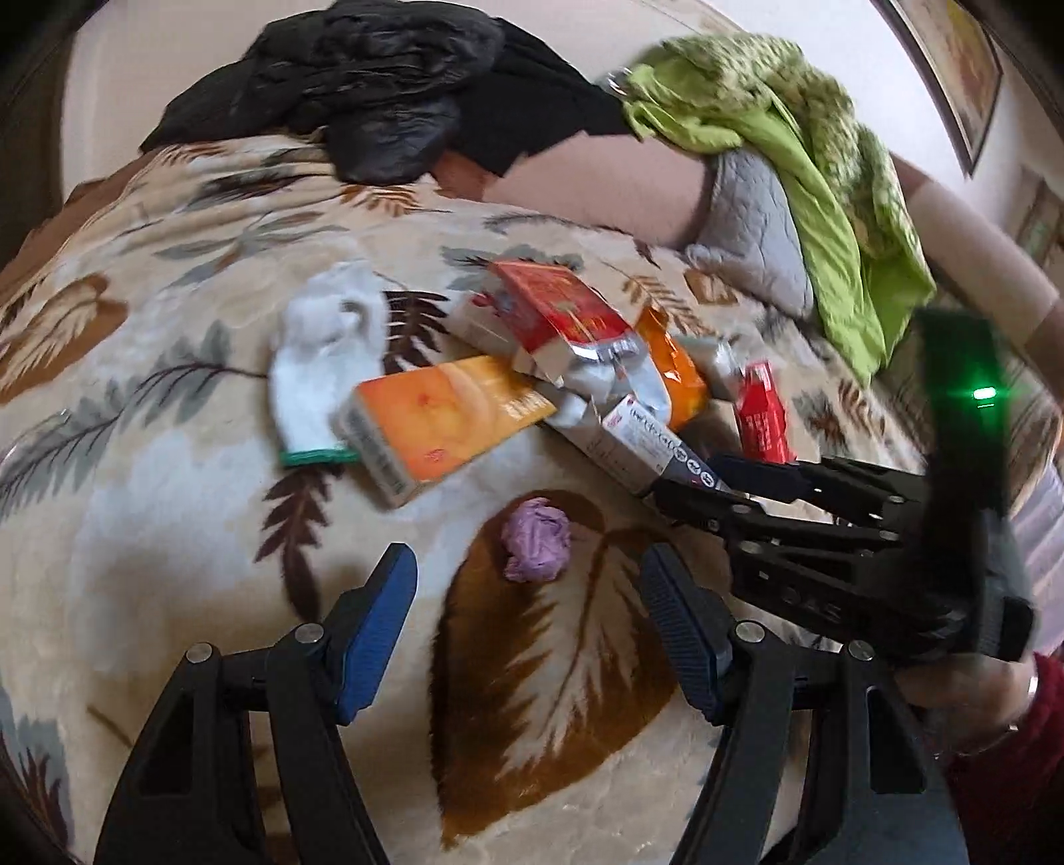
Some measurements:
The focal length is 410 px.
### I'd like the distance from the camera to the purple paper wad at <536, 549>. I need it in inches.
6.0 in or so.

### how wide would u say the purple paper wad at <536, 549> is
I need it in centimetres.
Around 2.8 cm across.

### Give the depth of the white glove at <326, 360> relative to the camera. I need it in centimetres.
Roughly 15.8 cm from the viewpoint.

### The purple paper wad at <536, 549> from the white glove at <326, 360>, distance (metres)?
That's roughly 0.117 m.

